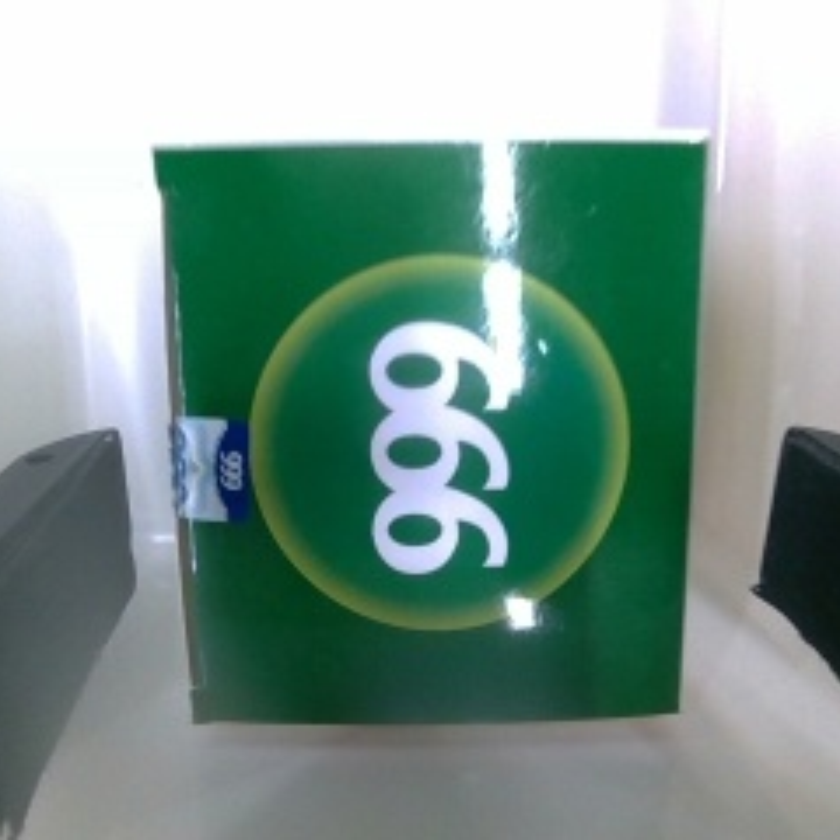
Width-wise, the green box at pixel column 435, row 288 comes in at 0.072 meters.
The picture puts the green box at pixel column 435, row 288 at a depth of 0.103 meters.
